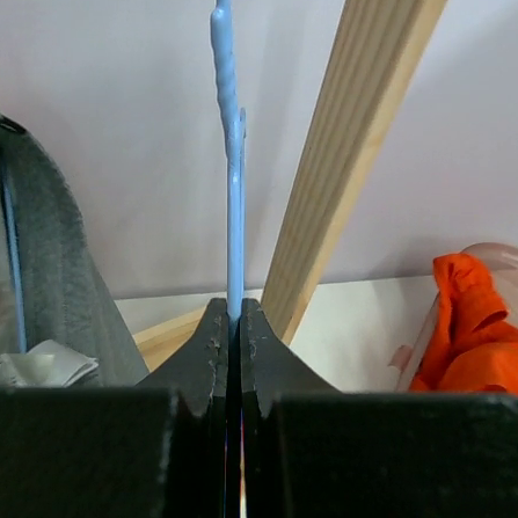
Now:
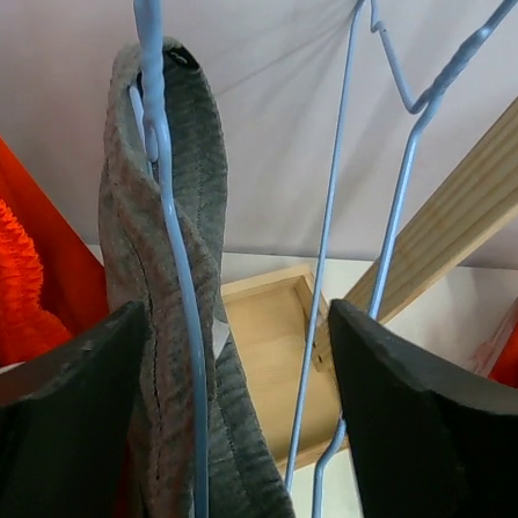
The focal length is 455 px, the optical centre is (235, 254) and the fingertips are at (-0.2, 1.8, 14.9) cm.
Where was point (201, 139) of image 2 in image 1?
[53, 193]
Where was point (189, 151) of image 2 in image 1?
[46, 205]
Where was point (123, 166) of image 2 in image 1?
out of view
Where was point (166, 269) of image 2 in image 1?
out of view
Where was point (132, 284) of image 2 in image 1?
out of view
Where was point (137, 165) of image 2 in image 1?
out of view
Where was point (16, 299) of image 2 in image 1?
out of view
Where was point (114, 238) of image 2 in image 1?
out of view
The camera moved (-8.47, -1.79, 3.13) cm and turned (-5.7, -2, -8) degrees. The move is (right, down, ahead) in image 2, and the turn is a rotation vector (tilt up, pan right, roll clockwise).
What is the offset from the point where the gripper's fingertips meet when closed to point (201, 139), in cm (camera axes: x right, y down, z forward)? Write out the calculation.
In image 1: (53, 193)
Lens distortion: small
With the camera's turn undone = (53, 193) rotated by (5.7, 2, 8) degrees = (81, 123)
Parallax in x = 81 - 201 = -120 px
Pixels from centre = 81 - 235 = -154 px
Depth = (focal length × move right - pixels from centre × move ahead) / parallax = (455 × (-8.47) - (-154) × 3.13) / (-120) = (-3853.85 - (-482.02)) / (-120) = -3371.83 / (-120) = 28.1 cm
Right of the camera = (x - centre x) × depth / focal length = (201 - 235) × 28.1 / 455 = -2.1 cm
Down from the camera = (y - centre y) × depth / focal length = (139 - 254) × 28.1 / 455 = -7.1 cm
From the fingertips = (right, down, depth) - fingertips = (-2.1, -7.1, 28.1) - (-0.2, 1.8, 14.9) = (-1.9, -8.9, 13.2) cm
Between the fingers? no
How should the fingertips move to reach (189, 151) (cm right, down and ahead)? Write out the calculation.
In image 1: (46, 205)
Lens distortion: small
With the camera's turn undone = (46, 205) rotated by (5.7, 2, 8) degrees = (73, 135)
Parallax in x = 73 - 189 = -116 px
Pixels from centre = 73 - 235 = -162 px
Depth = (focal length × move right - pixels from centre × move ahead) / parallax = (455 × (-8.47) - (-162) × 3.13) / (-116) = (-3853.85 - (-507.06)) / (-116) = -3346.79 / (-116) = 28.9 cm
Right of the camera = (x - centre x) × depth / focal length = (189 - 235) × 28.9 / 455 = -2.9 cm
Down from the camera = (y - centre y) × depth / focal length = (151 - 254) × 28.9 / 455 = -6.5 cm
From the fingertips = (right, down, depth) - fingertips = (-2.9, -6.5, 28.9) - (-0.2, 1.8, 14.9) = (-2.7, -8.3, 14.0) cm
Between the fingers? no
